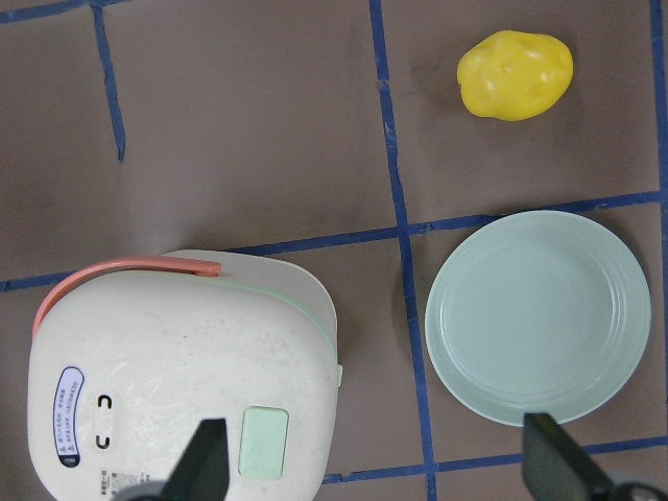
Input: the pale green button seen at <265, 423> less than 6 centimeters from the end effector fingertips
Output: no
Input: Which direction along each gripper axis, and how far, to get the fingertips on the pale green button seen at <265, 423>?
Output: left 5.4 centimeters, down 5.3 centimeters, forward 11.8 centimeters
